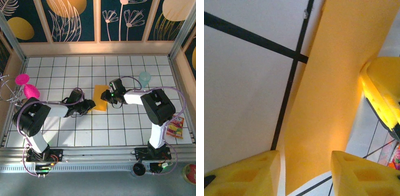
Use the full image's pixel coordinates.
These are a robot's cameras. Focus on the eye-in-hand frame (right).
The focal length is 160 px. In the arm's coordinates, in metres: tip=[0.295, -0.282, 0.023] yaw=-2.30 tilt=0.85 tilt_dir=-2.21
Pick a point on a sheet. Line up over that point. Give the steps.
Sheet: at (336, 81)
Going straight down, the gripper lands at: (291, 149)
Gap right in the picture ≈ 0.044 m
Gap up in the picture ≈ 0.034 m
Picture right, in the arm's axes = (cos(yaw), sin(yaw)) = (cos(-2.30), sin(-2.30)) = (-0.666, -0.746)
Picture up, in the arm's axes = (-sin(yaw), cos(yaw)) = (0.746, -0.666)
Move = gap right × picture right + gap up × picture up = 0.044 × (-0.666, -0.746) + 0.034 × (0.746, -0.666) = (-0.004, -0.055) m
New position = tip + move = (0.295, -0.282) + (-0.004, -0.055) = (0.291, -0.337) m
Length of the move = √((-0.004)² + (-0.055)²) = 0.055 m
Lined up before moving (within 0.02 m)? 0.055 ≥ 0.02, so no
